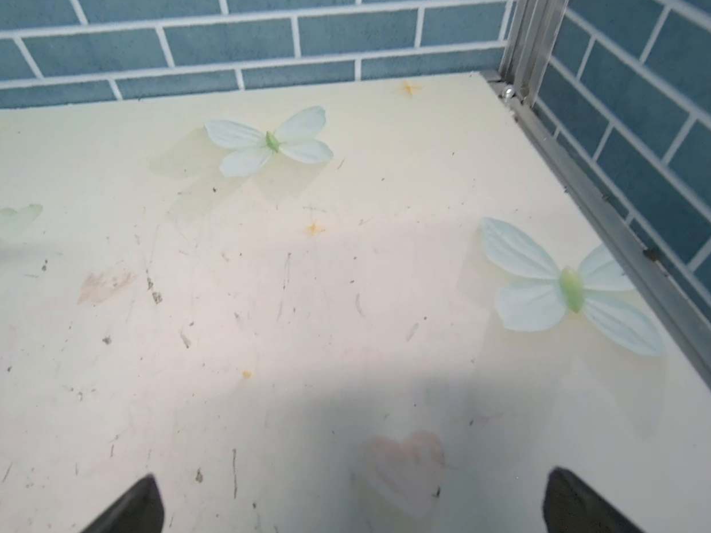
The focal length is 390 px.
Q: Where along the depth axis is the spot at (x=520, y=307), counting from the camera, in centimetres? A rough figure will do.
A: Roughly 22 centimetres.
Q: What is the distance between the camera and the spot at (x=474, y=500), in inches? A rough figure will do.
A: About 6 inches from the camera.
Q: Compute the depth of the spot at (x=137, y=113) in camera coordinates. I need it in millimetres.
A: About 351 millimetres from the camera.
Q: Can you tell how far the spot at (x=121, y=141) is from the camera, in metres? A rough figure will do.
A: 0.32 metres.
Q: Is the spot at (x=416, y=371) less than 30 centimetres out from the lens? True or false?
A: true
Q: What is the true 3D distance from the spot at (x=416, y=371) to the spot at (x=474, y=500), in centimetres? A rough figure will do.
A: Estimated: 6 centimetres.
